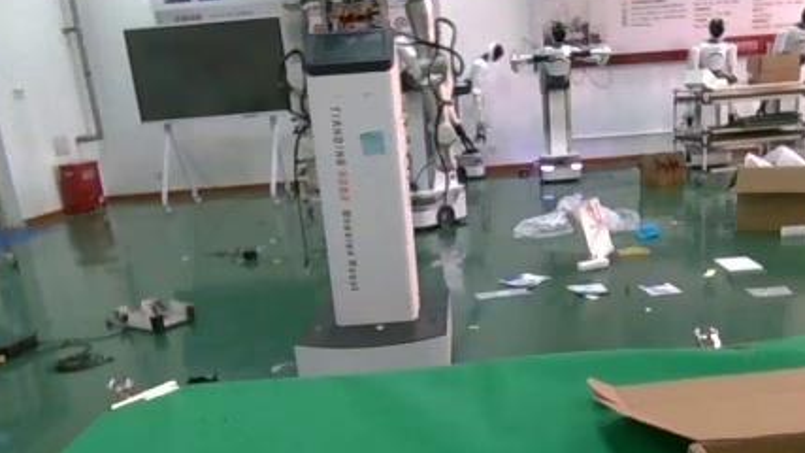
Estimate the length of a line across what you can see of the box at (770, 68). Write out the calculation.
Physical size ≈ 38.7 cm
Edges: (749, 70), (800, 67)
Apparent size = √((800 − 749)² + (70 − 67)²) = 51 px
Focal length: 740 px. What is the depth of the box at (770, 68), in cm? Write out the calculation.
Depth = focal length × physical size ÷ apparent size = 740 × 38.7 ÷ 51 = 561.5 cm
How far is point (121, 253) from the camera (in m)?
4.97
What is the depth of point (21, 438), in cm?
256.6
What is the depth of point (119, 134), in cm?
654.8
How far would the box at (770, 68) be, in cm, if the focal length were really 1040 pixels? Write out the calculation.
Depth = focal length × physical size ÷ apparent size = 1040 × 38.7 ÷ 51 = 789.2 cm
